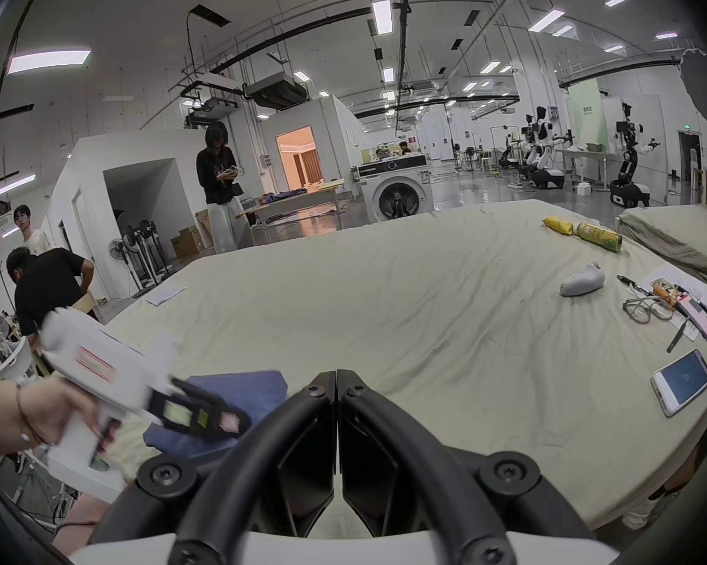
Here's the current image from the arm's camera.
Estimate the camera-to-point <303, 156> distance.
660 centimetres
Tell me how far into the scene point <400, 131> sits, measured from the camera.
720 centimetres
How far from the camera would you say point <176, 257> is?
506 centimetres
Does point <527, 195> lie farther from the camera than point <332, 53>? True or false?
false
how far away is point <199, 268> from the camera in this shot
112 centimetres
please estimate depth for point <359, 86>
661 centimetres
